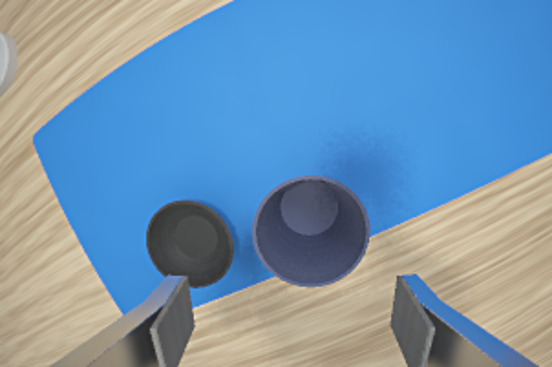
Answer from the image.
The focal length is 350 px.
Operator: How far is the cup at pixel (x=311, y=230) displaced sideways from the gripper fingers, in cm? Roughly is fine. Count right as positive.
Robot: +2
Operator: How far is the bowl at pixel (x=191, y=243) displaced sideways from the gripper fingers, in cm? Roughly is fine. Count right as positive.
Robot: -11
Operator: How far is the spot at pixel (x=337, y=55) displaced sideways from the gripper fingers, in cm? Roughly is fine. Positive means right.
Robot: +4
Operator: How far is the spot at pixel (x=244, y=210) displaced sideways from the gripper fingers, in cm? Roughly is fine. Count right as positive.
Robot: -5
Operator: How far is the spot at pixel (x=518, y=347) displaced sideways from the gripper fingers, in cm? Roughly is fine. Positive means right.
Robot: +32
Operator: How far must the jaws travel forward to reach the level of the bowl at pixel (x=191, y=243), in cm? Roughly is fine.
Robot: 21
